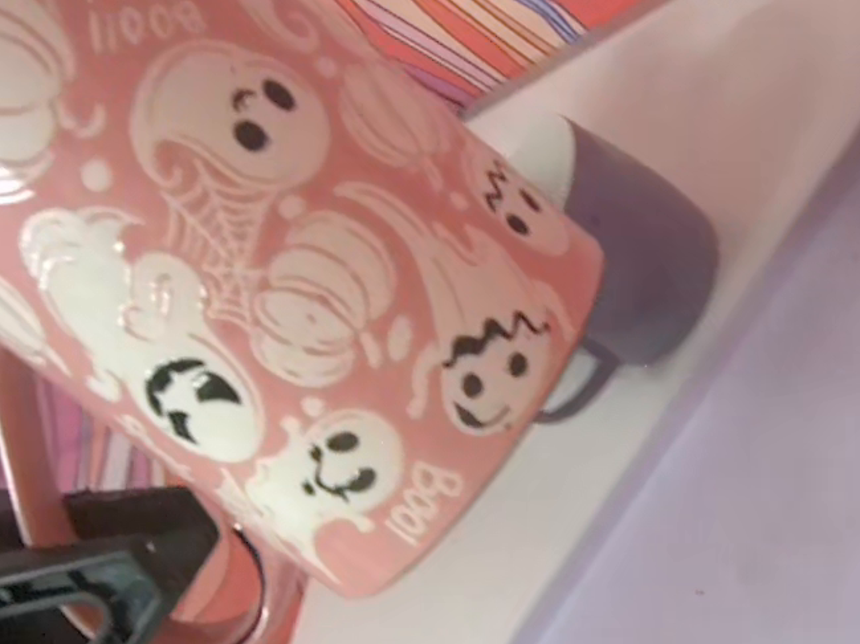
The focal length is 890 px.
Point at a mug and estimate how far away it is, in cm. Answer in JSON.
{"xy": [202, 216], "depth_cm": 14.8}
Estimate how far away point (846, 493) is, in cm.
29.2
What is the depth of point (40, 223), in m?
0.147
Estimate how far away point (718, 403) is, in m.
0.360
